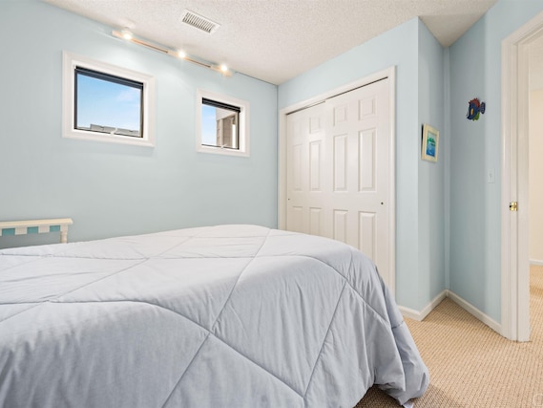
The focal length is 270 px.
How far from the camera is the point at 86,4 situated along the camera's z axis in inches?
83.0

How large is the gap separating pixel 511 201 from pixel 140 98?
10.6ft

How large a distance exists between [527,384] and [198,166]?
2959 millimetres

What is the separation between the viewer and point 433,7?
204 cm

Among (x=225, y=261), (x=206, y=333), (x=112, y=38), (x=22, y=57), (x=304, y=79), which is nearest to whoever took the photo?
(x=206, y=333)

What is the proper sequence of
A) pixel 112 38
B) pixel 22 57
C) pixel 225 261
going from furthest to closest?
pixel 112 38, pixel 22 57, pixel 225 261

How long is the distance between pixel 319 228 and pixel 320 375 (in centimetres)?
216

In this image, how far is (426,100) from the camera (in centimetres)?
225

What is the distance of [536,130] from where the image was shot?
11.4 feet

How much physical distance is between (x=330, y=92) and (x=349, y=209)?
1292 mm

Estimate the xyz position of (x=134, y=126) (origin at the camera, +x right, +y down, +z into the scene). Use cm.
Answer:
(-134, -76, 264)

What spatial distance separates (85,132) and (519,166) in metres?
3.31

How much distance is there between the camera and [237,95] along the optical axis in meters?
3.18

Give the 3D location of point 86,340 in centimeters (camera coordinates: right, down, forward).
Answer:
(-40, 30, 59)

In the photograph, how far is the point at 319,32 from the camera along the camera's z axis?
7.85 feet

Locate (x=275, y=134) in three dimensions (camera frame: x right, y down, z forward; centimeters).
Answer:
(6, -93, 355)

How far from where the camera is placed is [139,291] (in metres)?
0.76

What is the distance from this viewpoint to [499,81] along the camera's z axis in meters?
1.90

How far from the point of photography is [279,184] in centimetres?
353

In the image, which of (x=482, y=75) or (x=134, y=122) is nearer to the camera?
(x=482, y=75)

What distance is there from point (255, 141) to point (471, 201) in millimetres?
2354

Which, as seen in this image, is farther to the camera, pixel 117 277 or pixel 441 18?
pixel 441 18
